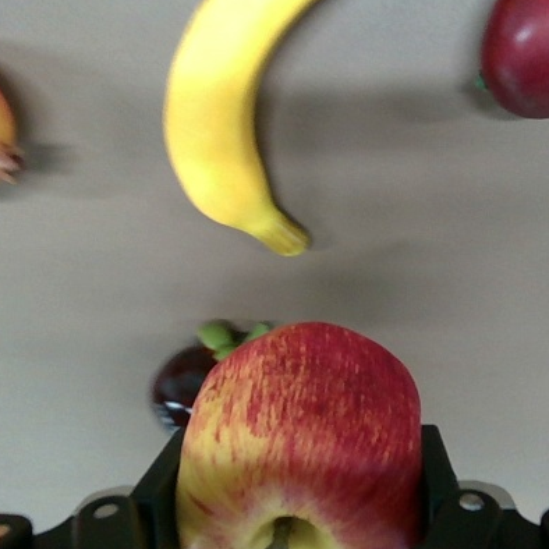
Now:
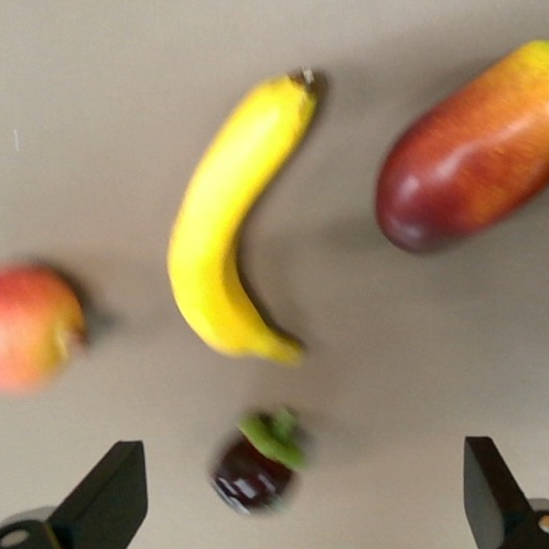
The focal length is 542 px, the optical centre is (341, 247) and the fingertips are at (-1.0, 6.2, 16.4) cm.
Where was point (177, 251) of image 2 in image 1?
[186, 61]
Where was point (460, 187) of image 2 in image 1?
out of view
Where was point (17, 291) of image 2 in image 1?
out of view
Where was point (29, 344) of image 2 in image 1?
out of view
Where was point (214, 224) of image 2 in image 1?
[250, 29]
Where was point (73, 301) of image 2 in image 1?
[6, 112]
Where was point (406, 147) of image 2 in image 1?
out of view
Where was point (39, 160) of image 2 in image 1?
out of view
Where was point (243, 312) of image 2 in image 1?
[251, 174]
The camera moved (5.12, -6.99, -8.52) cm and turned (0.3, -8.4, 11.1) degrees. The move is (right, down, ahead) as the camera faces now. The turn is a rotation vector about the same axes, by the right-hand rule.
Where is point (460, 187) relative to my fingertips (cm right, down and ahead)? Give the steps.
Match in image 1: out of view, so can't triangulate
Depth by eye ≈ 24.8 cm
Right of the camera = (x - centre x) * depth / focal length = (460 - 341) * 24.8 / 542 = 5.4 cm
Down from the camera = (y - centre y) * depth / focal length = (187 - 247) * 24.8 / 542 = -2.7 cm
From the fingertips = (right, down, depth) - fingertips = (5.4, -2.7, 24.8) - (-1.0, 6.2, 16.4) = (6.4, -8.9, 8.4) cm
Is that point where the fingertips would close? no
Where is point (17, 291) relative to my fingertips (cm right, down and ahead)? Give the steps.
Match in image 1: out of view, so can't triangulate
Depth by eye ≈ 33.0 cm
Right of the camera ≈ -20.0 cm
Down from the camera ≈ 2.8 cm
From the fingertips = (right, down, depth) - fingertips = (-20.0, 2.8, 33.0) - (-1.0, 6.2, 16.4) = (-19.0, -3.4, 16.6) cm
Is that point where the fingertips would close? no
